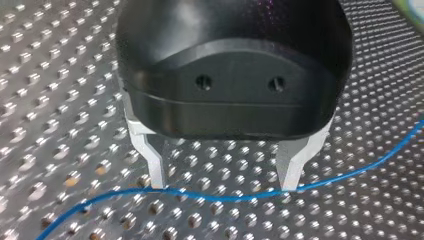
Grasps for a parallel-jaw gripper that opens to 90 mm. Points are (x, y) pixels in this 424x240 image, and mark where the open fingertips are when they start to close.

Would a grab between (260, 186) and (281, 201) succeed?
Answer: No

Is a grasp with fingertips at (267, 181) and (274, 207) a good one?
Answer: Yes

